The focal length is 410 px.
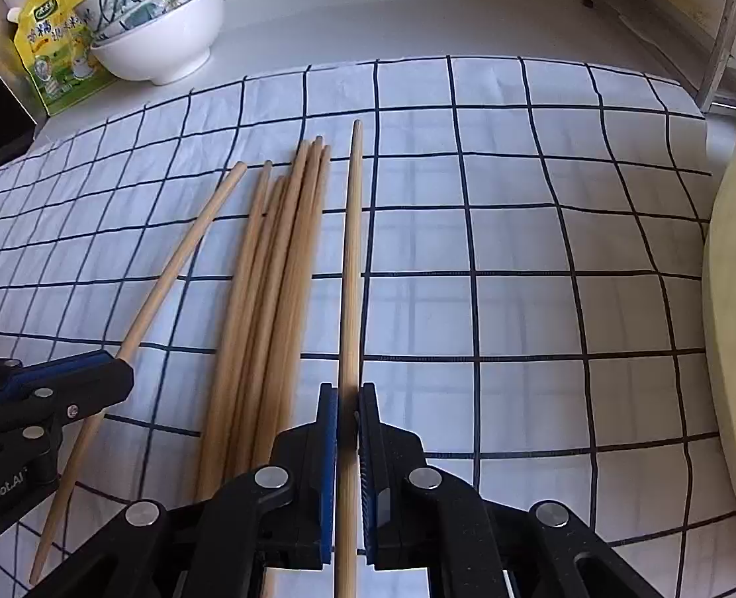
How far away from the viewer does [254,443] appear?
148 mm

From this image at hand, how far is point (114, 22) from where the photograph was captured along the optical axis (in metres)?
0.226

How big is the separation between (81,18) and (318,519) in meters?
0.395

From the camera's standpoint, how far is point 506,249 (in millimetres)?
180

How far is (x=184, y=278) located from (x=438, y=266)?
12.9cm

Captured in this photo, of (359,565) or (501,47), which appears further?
(501,47)

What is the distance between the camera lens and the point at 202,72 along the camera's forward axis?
32.0cm

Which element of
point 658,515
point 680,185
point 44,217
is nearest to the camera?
point 658,515

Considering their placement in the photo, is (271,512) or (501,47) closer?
(271,512)

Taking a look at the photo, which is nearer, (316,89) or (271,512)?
(271,512)

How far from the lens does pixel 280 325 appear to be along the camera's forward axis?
0.556 ft

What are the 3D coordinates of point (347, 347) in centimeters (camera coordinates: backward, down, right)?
(-13.1, 1.6, -0.6)

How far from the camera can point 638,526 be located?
114 mm

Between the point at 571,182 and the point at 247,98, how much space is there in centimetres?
21.4

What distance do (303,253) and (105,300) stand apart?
0.405ft

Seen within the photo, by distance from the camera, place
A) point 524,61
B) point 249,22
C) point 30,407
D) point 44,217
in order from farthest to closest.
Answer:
point 249,22, point 44,217, point 524,61, point 30,407

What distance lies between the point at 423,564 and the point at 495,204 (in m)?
0.169

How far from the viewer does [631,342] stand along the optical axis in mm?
149

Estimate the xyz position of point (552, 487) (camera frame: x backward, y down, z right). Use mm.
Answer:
(-130, 70, 70)

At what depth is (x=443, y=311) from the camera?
0.171m

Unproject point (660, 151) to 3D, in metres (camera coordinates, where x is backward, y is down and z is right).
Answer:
(-0.194, -0.092, 0.184)

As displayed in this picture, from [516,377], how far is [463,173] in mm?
111

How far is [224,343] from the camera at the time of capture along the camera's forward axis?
0.170 m
